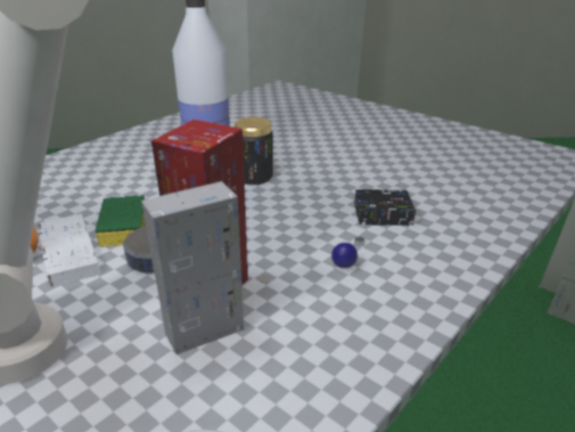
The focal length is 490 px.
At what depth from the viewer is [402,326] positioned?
0.593 m

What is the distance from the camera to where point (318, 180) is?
94.1 centimetres

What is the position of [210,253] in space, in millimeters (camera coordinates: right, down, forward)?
(-81, 40, 503)

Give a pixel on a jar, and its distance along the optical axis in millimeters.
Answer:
(256, 149), 881 millimeters

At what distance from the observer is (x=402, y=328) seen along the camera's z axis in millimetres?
590

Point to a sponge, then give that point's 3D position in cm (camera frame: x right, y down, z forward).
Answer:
(118, 219), at (-26.1, 0.7, 74.5)

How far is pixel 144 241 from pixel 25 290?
0.232 metres

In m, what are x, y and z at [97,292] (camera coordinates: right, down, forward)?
(-0.257, 0.104, 0.639)

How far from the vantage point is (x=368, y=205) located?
2.615 ft

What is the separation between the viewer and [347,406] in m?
0.487

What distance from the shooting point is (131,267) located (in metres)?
0.678

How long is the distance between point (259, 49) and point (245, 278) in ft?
4.563

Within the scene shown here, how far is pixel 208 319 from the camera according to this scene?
544mm

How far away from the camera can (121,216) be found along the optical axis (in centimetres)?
75.4

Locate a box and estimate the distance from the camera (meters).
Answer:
(384, 208), 0.791 meters

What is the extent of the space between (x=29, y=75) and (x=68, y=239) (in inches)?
14.38
